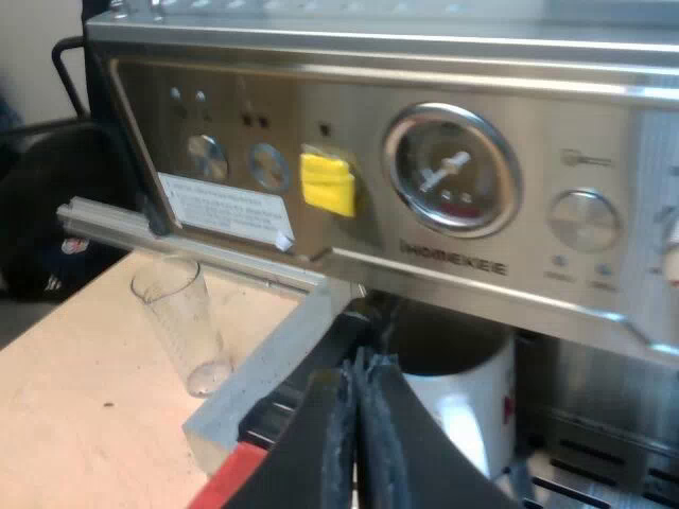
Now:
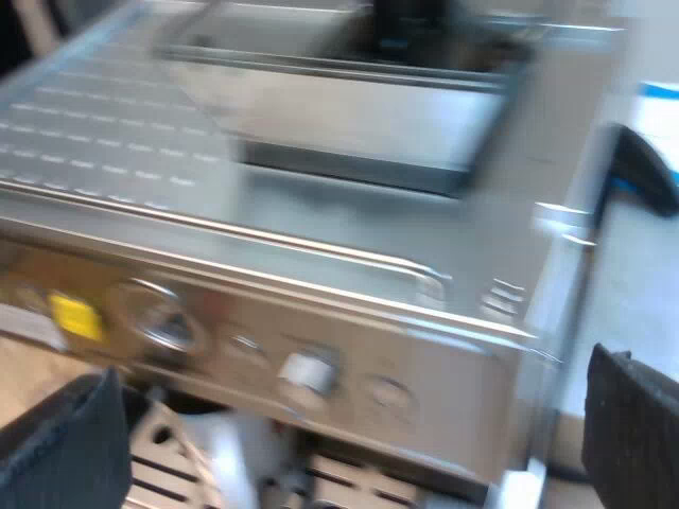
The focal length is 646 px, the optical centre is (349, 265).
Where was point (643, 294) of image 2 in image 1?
out of view
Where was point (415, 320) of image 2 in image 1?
out of view
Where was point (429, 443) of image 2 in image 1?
out of view
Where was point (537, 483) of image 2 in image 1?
out of view
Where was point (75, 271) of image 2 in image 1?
[335, 113]
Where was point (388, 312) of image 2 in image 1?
out of view
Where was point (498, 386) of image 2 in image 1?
out of view
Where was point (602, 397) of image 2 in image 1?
on the gripper
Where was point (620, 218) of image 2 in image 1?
out of view
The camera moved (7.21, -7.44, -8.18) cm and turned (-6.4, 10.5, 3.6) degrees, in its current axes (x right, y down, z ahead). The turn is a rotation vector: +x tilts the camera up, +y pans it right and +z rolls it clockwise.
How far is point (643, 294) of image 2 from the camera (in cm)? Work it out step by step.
Match in image 1: out of view, so can't triangulate
Depth ≈ 53.1 cm
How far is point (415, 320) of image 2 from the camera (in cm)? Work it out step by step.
Match in image 1: out of view, so can't triangulate
Depth ≈ 22.1 cm
